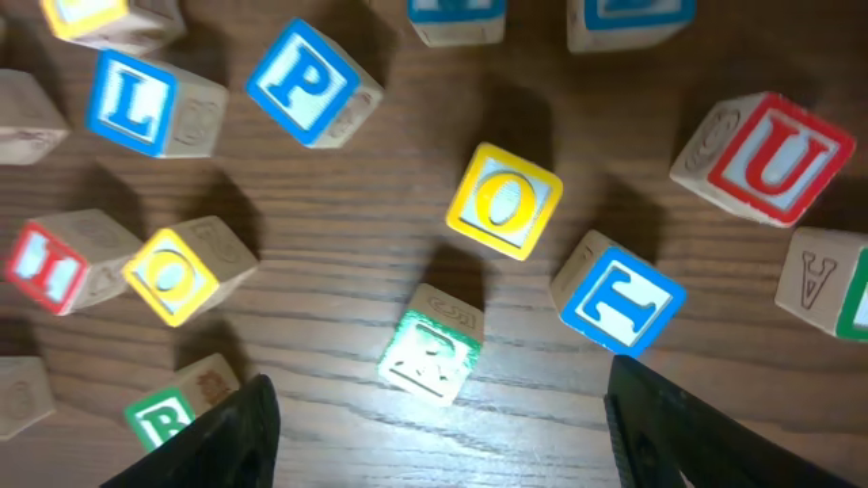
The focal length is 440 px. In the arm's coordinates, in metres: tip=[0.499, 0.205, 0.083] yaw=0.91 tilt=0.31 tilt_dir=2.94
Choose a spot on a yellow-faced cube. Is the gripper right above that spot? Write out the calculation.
Yellow-faced cube: at (507, 197)
Spot straight below the gripper: (456, 310)
Offset right in the picture ~ 0.017 m
Offset up in the picture ~ 0.041 m
Picture right, in the arm's axes = (cos(yaw), sin(yaw)) = (cos(0.91), sin(0.91)) = (0.614, 0.790)
Picture up, in the arm's axes = (-sin(yaw), cos(yaw)) = (-0.790, 0.614)
Move = offset right * picture right + offset up * picture up = 0.017 * (0.614, 0.790) + 0.041 * (-0.790, 0.614) = (-0.022, 0.039) m
Goal = tip + move = (0.499, 0.205) + (-0.022, 0.039) = (0.477, 0.244) m
Distance to move = sqrt((-0.022)**2 + 0.039**2) = 0.045 m
Lined up (within 0.02 m)? 0.045 >= 0.02, so no
